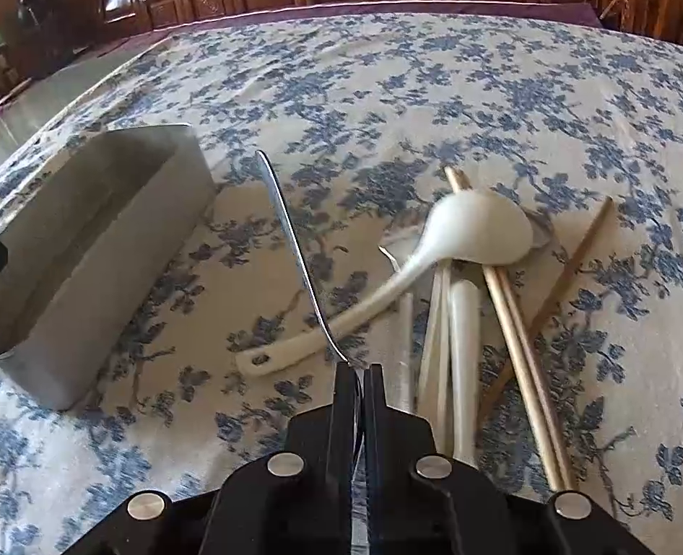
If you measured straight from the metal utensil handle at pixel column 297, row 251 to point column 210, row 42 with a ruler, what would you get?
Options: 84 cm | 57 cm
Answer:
57 cm
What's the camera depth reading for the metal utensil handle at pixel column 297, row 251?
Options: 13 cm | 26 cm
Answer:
26 cm
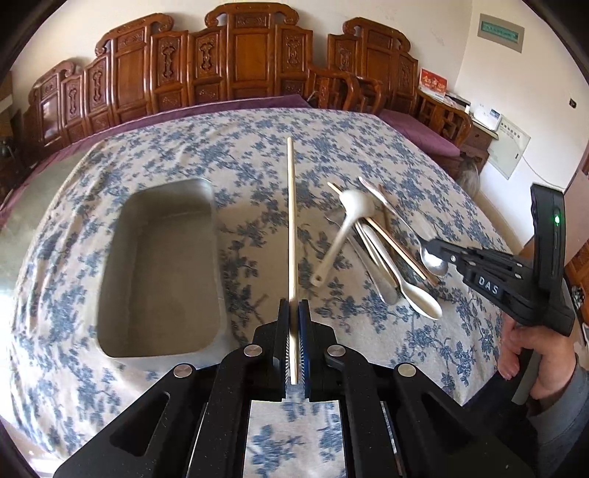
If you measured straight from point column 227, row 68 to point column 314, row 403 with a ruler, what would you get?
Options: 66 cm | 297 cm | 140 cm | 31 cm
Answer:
140 cm
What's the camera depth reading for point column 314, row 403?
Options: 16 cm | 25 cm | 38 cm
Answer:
16 cm
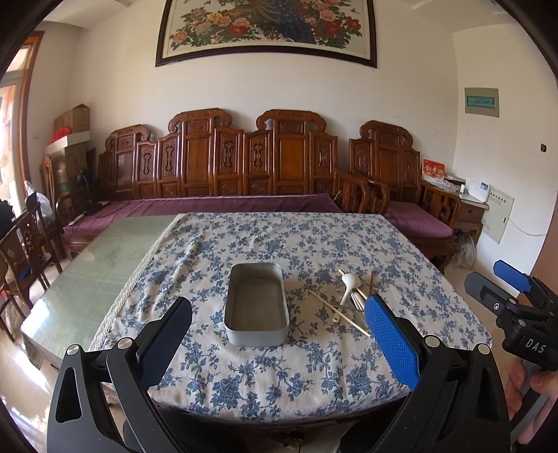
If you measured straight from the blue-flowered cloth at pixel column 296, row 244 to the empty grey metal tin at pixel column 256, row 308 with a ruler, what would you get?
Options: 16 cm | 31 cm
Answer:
31 cm
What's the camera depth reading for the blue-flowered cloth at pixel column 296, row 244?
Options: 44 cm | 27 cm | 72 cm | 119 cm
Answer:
72 cm
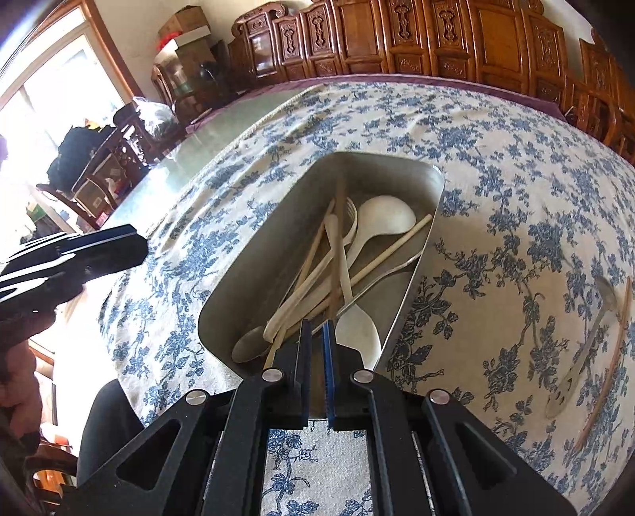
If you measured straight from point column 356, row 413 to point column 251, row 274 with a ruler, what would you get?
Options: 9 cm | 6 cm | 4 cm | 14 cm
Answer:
14 cm
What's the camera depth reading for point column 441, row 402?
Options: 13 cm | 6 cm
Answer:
6 cm
